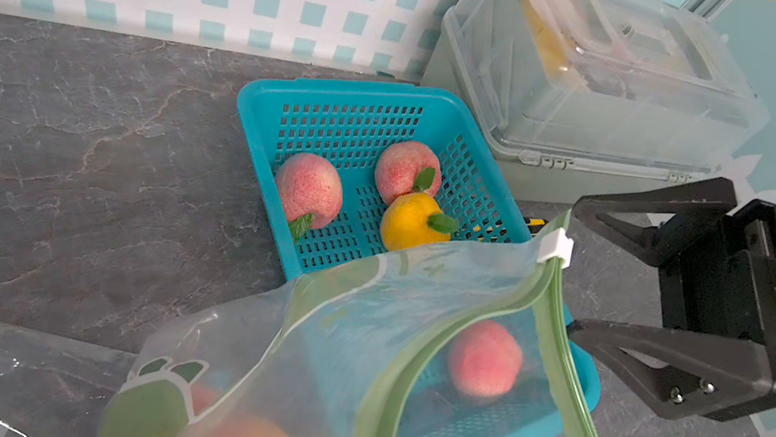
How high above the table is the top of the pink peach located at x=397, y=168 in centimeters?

6.9 centimeters

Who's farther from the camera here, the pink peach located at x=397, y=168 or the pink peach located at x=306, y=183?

the pink peach located at x=397, y=168

